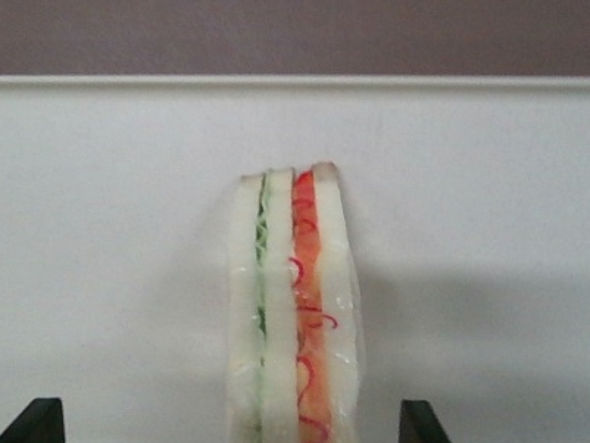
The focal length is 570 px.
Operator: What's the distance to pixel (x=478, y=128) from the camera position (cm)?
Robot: 27.3 cm
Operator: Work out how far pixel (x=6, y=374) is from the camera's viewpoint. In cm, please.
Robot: 28.8 cm
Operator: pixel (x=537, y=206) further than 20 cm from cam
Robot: yes
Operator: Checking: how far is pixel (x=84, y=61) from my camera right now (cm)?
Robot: 27.7 cm
